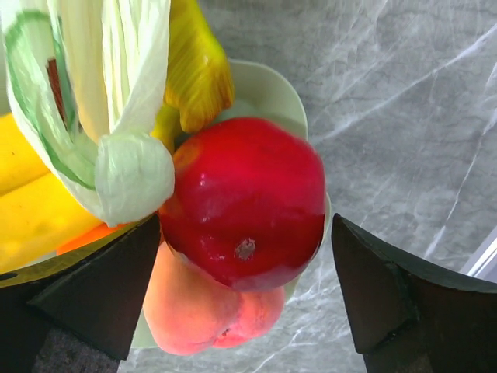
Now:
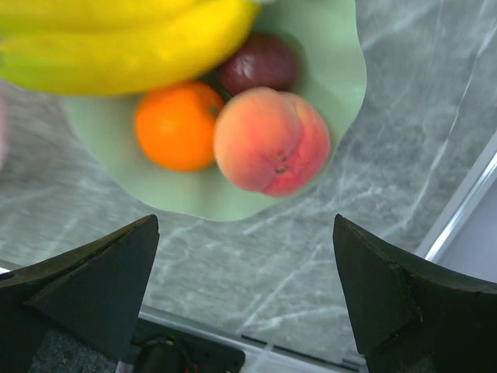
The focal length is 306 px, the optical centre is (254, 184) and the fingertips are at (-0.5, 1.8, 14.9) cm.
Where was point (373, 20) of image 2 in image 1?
[347, 102]
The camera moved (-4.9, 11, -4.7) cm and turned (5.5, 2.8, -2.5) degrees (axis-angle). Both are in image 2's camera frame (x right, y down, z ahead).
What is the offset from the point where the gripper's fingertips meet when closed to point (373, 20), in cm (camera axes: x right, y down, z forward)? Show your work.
In image 1: (347, 102)
Lens distortion: small
Without the rotation = (347, 102) rotated by (-5.5, -2.8, 2.5) degrees = (332, 137)
Disparity in y = 137 - 20 = 117 px
Pixels from centre = 137 - 184 = -47 px
Depth = (focal length * move down - pixels from centre * move ahead) / disparity = (306 * 11 - (-47) * (-4.7)) / 117 = (3366 - 220.9) / 117 = 3145.1 / 117 = 26.9 cm
Right of the camera ≈ 10.6 cm
Down from the camera ≈ -14.6 cm
Offset = (right, down, depth) - fingertips = (10.6, -14.6, 26.9) - (-0.5, 1.8, 14.9) = (11.1, -16.4, 12.0) cm
Between the fingers? no
